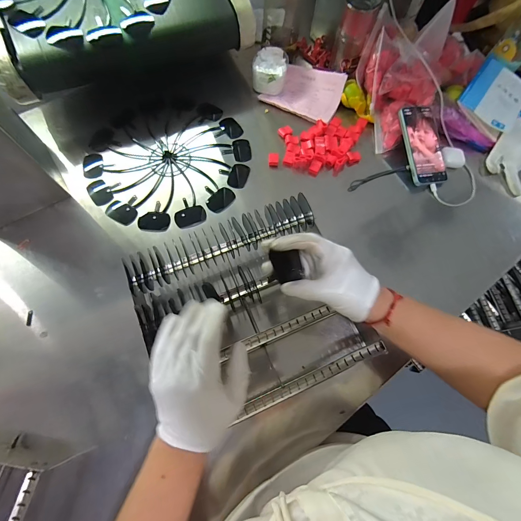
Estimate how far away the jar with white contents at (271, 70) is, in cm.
62.2
